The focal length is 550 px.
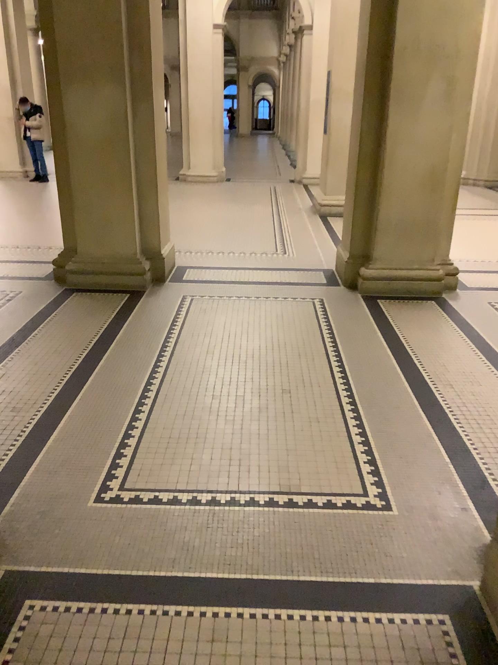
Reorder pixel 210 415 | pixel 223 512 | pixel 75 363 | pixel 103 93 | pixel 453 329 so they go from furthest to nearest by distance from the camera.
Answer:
pixel 103 93, pixel 453 329, pixel 75 363, pixel 210 415, pixel 223 512

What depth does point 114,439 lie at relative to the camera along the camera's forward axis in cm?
267

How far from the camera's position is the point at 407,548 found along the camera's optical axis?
2020 millimetres

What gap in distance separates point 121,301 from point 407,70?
9.70 ft

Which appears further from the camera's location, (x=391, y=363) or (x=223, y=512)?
(x=391, y=363)

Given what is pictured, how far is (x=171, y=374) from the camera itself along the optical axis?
3338 millimetres

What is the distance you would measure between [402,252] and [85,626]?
13.1 feet

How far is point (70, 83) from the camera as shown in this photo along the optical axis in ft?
14.5

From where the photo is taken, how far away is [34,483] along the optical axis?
2334 millimetres

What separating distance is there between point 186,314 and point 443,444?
2269 millimetres

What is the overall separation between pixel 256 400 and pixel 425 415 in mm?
902

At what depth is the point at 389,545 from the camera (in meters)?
2.03

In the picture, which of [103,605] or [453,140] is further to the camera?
[453,140]

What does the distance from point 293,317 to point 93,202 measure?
2.01 meters

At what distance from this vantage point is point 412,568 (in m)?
1.93

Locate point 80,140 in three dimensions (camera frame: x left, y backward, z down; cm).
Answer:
(139, -457, -153)

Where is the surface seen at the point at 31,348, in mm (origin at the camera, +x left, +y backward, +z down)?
(1441, -3658, 152)

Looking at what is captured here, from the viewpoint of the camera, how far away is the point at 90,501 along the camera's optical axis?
2234mm

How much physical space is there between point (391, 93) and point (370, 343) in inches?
82.9

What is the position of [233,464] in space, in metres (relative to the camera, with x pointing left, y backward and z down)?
(0.07, -2.49, 0.63)

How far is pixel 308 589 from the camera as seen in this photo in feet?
6.02

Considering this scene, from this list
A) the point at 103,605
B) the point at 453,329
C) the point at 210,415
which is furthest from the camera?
the point at 453,329
